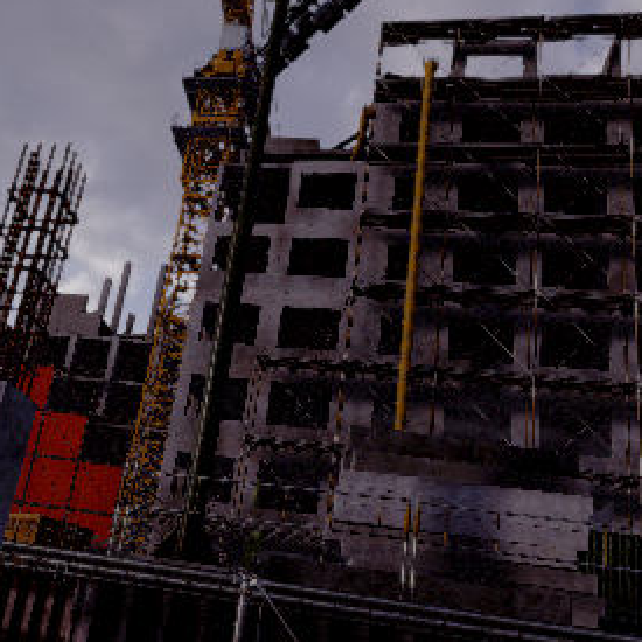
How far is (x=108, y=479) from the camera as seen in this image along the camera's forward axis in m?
56.8

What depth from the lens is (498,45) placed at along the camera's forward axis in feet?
144

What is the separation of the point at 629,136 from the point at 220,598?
37669mm

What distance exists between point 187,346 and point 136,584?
2846 cm

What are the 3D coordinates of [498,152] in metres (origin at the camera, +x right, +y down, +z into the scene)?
(8.32, -8.08, 39.70)

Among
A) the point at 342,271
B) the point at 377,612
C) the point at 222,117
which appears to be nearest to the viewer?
the point at 377,612

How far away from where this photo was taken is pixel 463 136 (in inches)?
1759

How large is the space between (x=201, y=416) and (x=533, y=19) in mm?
37835

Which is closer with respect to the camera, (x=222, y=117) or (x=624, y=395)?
(x=624, y=395)

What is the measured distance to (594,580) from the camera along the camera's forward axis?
12395 mm

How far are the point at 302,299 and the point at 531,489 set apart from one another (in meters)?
25.1

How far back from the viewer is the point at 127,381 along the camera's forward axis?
62874 mm

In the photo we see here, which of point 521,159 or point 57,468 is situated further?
point 57,468

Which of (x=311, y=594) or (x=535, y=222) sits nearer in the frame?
(x=311, y=594)

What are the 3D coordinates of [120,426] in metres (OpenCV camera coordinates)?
(-17.28, 9.04, 61.09)

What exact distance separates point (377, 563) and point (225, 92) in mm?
52796

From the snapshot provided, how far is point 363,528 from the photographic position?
1290 centimetres

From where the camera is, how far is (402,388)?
1295 inches

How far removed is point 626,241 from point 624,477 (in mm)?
11963

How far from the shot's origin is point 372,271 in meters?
38.3

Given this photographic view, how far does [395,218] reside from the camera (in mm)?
38286

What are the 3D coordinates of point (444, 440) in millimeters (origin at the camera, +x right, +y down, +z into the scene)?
(2145, 2236, 14067)

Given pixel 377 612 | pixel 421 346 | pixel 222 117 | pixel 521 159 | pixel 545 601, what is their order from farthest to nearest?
pixel 222 117, pixel 521 159, pixel 421 346, pixel 545 601, pixel 377 612
